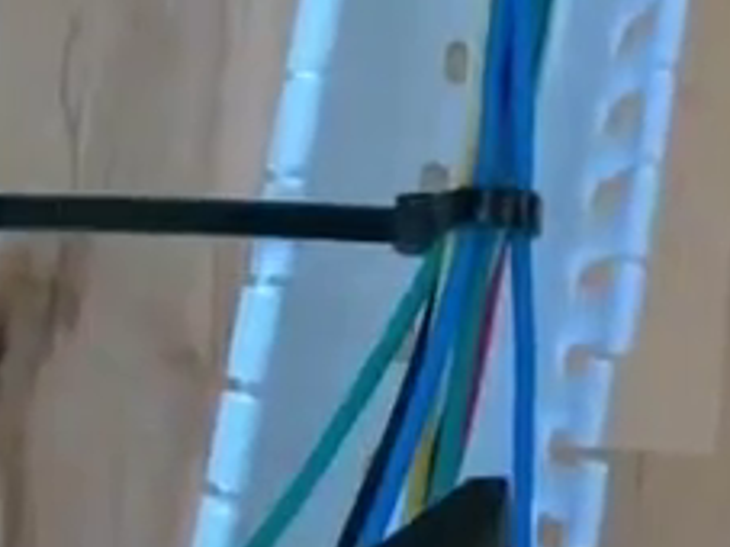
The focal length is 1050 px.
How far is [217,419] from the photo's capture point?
0.560 ft

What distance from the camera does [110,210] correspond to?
0.569 ft

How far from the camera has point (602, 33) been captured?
184 millimetres

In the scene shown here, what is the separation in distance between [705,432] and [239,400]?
0.080m

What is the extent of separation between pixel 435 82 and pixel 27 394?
8.1cm

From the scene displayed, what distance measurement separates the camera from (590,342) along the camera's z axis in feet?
0.583

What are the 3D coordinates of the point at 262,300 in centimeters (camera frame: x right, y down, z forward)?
(-1.5, 0.5, 17.3)

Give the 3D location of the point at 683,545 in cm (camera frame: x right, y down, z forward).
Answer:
(5.6, 4.8, 17.4)

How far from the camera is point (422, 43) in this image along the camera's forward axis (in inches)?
7.14

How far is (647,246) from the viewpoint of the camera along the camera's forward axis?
18.0cm

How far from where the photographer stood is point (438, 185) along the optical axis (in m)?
0.179

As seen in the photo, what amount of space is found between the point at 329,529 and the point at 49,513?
4.1 centimetres

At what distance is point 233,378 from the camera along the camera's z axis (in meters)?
0.172

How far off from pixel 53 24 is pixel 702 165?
10.8 centimetres
